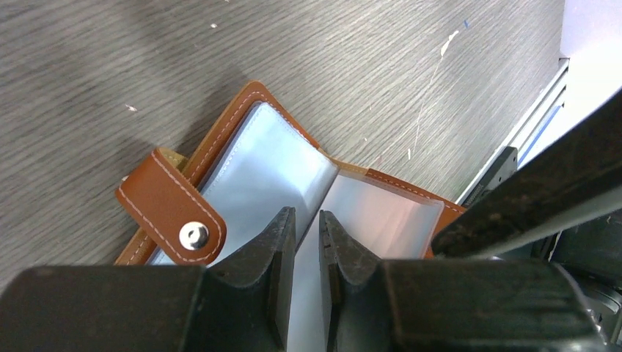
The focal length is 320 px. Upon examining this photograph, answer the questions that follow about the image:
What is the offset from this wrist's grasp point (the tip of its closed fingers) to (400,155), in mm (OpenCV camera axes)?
(67, -34, 79)

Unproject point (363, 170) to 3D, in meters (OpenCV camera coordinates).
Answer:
(0.026, -0.004, 0.160)

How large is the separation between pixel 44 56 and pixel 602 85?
2.051ft

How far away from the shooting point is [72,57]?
0.320 feet

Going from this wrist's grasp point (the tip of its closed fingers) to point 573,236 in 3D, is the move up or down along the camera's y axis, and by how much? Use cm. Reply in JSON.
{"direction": "down", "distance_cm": 3.1}

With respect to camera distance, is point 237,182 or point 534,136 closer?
point 237,182

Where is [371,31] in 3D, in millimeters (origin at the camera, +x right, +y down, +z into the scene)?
(35, -84, 181)

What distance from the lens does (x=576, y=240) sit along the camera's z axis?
25.9cm

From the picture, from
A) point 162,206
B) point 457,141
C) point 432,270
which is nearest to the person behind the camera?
point 432,270

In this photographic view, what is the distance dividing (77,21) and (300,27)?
0.289ft

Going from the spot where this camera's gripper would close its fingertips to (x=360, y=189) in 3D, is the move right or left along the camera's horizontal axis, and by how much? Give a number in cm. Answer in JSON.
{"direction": "right", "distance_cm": 2.6}

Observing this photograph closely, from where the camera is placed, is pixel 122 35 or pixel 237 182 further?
pixel 237 182

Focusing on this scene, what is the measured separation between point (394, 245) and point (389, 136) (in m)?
0.102

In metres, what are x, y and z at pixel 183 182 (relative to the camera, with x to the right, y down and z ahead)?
(-0.042, 0.002, 0.106)

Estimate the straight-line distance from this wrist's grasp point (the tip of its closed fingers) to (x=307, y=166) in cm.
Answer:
2.4

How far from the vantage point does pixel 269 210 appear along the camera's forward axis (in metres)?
0.148

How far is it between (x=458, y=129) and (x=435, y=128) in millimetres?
42

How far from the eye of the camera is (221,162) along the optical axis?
12.7 centimetres

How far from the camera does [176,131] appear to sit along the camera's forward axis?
123mm

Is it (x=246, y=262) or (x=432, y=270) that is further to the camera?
(x=246, y=262)

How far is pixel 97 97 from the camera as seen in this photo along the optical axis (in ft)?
0.341

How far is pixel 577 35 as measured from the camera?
0.431 meters

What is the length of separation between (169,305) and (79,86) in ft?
0.328

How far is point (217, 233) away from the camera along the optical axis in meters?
0.104

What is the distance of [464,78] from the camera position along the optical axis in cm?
26.6

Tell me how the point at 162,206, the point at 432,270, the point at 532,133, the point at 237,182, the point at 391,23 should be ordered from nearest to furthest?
the point at 432,270 < the point at 162,206 < the point at 237,182 < the point at 391,23 < the point at 532,133

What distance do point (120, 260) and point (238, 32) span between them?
0.331ft
